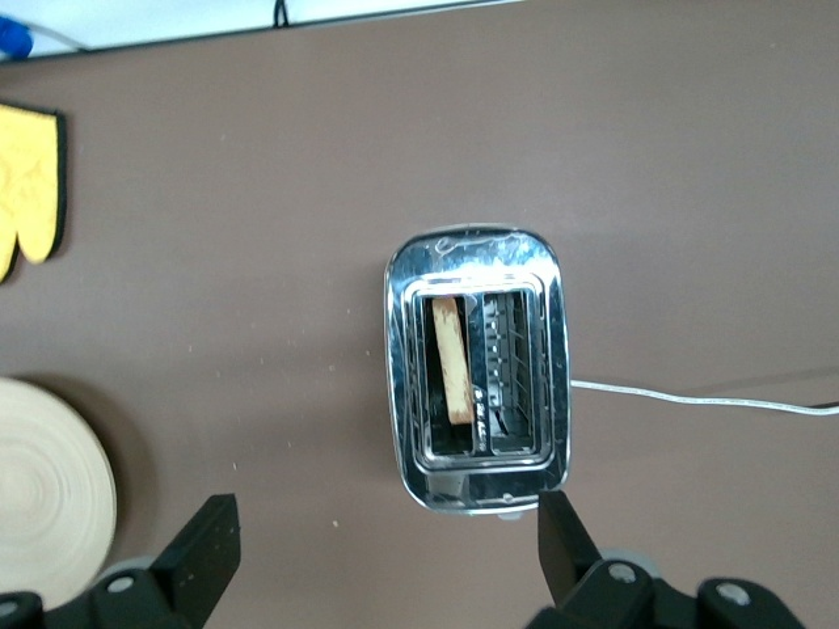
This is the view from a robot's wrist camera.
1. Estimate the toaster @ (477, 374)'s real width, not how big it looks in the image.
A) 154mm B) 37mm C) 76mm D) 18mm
A
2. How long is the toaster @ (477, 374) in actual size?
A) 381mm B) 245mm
B
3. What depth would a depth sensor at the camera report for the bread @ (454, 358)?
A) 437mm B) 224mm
A
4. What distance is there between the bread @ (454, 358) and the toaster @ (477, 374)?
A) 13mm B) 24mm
B
